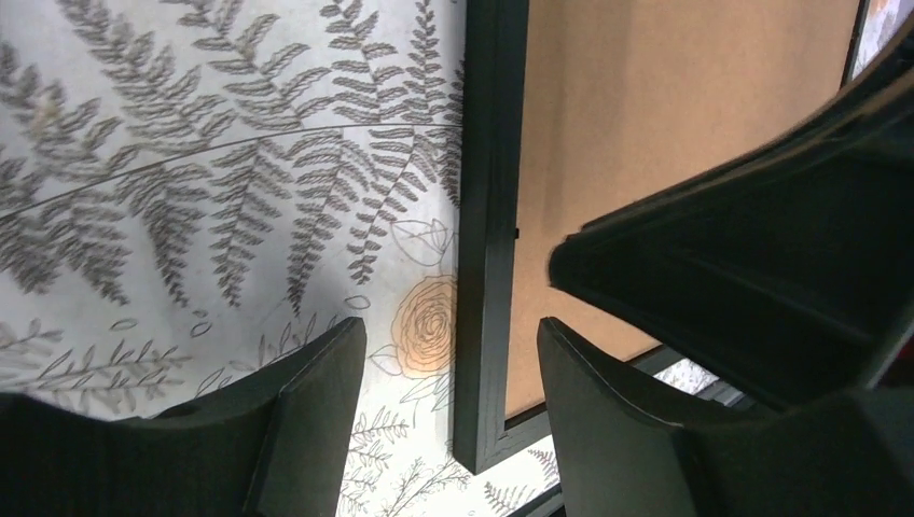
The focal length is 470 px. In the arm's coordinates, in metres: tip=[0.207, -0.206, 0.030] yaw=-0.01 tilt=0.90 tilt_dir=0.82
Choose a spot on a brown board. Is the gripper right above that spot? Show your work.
Brown board: pixel (670, 81)
Spot straight below the gripper: (412, 303)
Offset right in the image ≈ 0.144 m
Offset up in the image ≈ 0.085 m
Image right, in the arm's axes = (cos(yaw), sin(yaw)) = (cos(-0.01), sin(-0.01)) = (1.000, -0.010)
Image up, in the arm's axes = (-sin(yaw), cos(yaw)) = (0.010, 1.000)
Move = offset right · image right + offset up · image up = 0.144 · (1.000, -0.010) + 0.085 · (0.010, 1.000) = (0.145, 0.084) m
Target = tip + move = (0.207, -0.206) + (0.145, 0.084) = (0.352, -0.122) m
Distance to move = √(0.145² + 0.084²) = 0.168 m
Lined up (within 0.02 m)? 0.168 ≥ 0.02, so no
